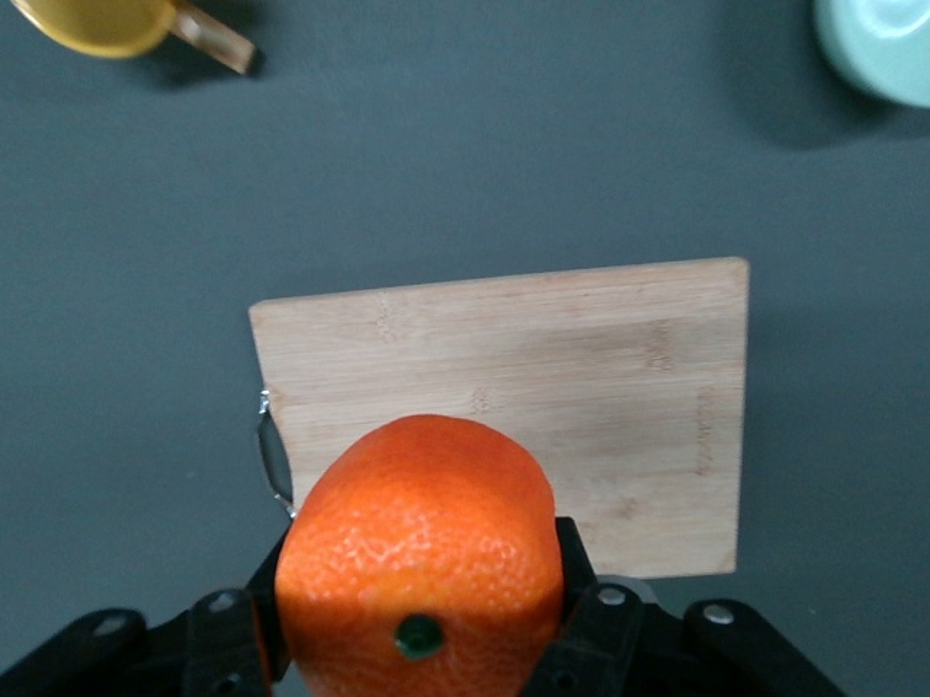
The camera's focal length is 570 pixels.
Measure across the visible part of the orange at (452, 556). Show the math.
Real size ~ 6.0 cm
Edge pixels: (281, 556), (558, 556)
Size in the image = 558 - 281 = 277 px
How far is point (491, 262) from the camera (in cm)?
37.8
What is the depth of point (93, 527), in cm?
45.2
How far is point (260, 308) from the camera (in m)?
0.381
